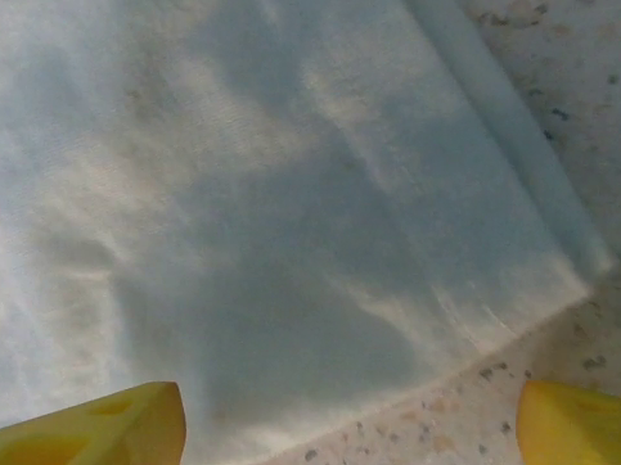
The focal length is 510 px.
What's the range from the camera to the spot at (x=225, y=258)? No need to be exact.
Answer: 10 centimetres
What's the range from the camera to the spot at (x=229, y=204)? No need to be exact.
Answer: 10 centimetres
What's the range from the camera to the spot at (x=595, y=305)? No need to be exact.
Answer: 8 centimetres
What's the range from the camera to the spot at (x=59, y=189)? No need to be exact.
Answer: 11 centimetres
What's the range from the camera to the spot at (x=277, y=315)? No need to be exact.
Answer: 10 centimetres
What's the range from the camera to the spot at (x=531, y=162)? No need to be exact.
Answer: 8 centimetres
